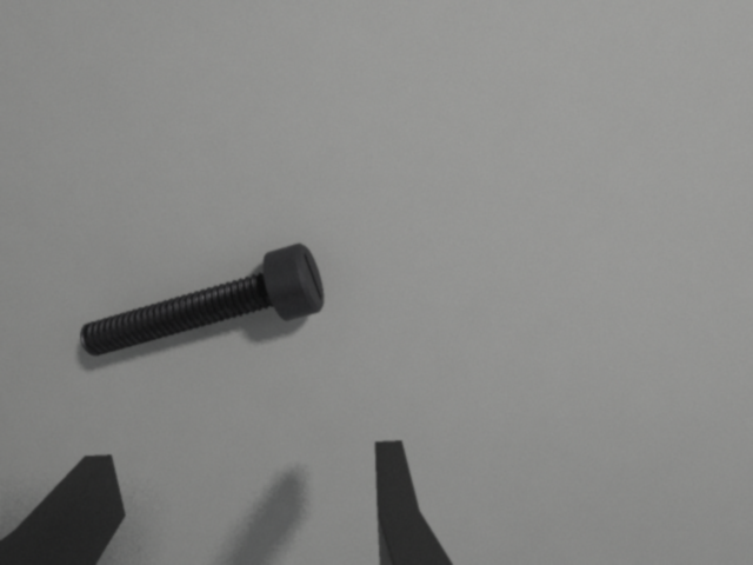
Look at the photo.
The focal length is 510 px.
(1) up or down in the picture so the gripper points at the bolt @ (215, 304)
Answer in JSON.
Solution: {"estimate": "up"}
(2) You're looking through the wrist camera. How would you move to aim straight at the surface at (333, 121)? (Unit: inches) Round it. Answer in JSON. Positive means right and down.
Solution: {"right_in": 1, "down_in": -4}
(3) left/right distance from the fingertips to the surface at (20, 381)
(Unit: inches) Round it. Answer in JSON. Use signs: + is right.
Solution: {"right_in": -4}
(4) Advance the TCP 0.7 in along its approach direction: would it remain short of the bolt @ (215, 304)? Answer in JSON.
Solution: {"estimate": true}
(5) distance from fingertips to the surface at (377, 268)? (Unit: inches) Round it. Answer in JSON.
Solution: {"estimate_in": 3}
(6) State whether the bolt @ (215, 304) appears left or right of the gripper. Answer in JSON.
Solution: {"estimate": "left"}
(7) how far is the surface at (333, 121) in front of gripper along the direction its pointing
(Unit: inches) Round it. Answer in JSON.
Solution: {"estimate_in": 2}
